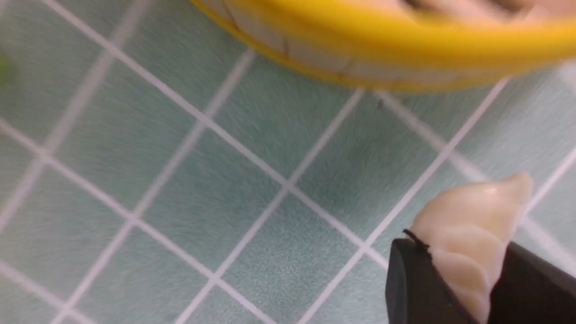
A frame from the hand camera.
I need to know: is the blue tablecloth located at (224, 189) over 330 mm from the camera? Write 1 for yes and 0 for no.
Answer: 0
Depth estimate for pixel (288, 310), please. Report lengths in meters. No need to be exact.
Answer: roughly 0.16 m
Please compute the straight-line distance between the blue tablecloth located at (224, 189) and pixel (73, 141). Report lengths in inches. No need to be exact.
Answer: roughly 2 in
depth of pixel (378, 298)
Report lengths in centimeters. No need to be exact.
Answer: roughly 16 cm
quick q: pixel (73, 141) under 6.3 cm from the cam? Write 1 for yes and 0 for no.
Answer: 0
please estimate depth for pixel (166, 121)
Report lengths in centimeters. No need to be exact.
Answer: roughly 15 cm
